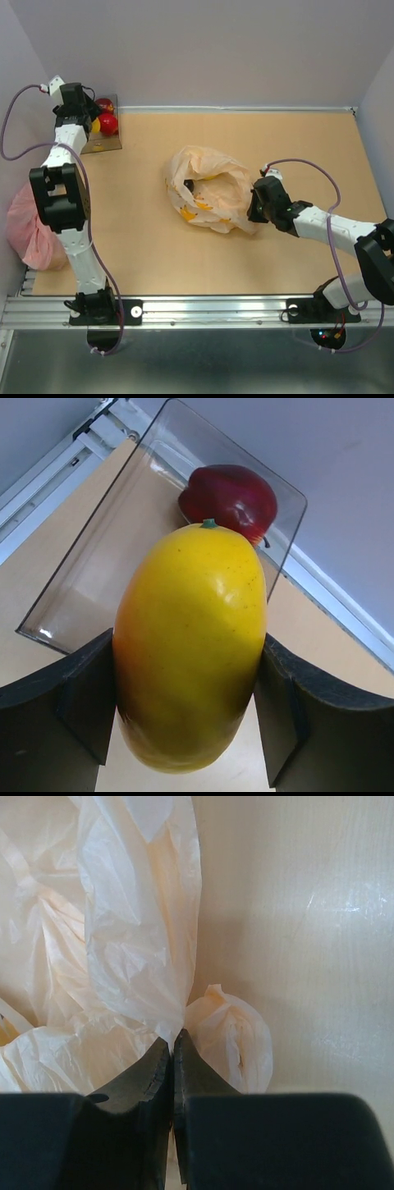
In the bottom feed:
1. camera to the bunched handle ear at x=230, y=1034 distance pls
In mm, please.
149 mm
2. distance from camera to the plastic bag at x=127, y=944 in mm?
144 mm
3. Say the depth of point x=147, y=1018. In mm, please.
143 mm
